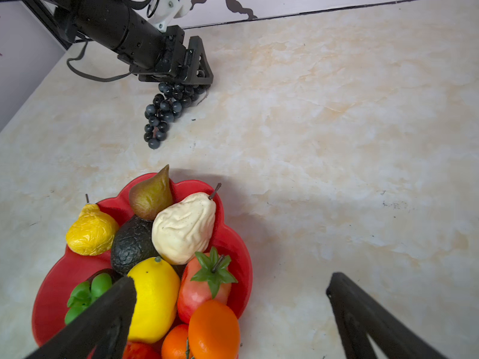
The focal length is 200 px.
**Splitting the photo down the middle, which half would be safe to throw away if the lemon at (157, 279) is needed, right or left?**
right

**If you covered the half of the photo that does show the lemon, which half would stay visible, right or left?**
right

